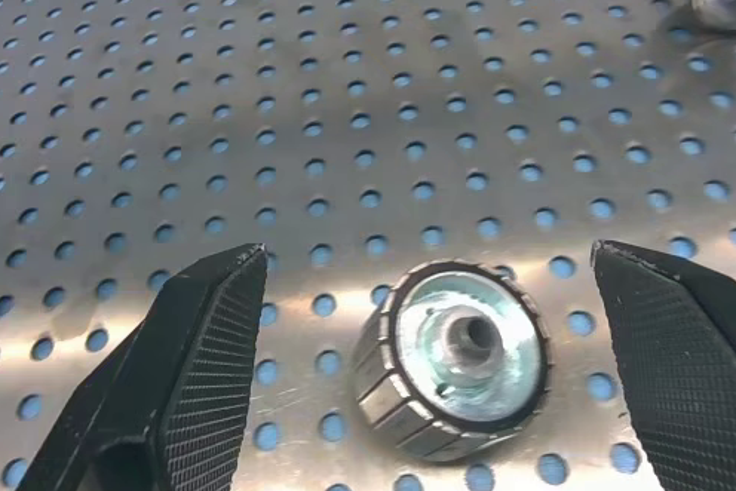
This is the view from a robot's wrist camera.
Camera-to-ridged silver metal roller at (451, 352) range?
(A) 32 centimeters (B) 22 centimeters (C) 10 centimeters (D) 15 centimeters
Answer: D
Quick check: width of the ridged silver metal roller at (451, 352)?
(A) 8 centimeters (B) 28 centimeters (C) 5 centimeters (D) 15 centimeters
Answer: C
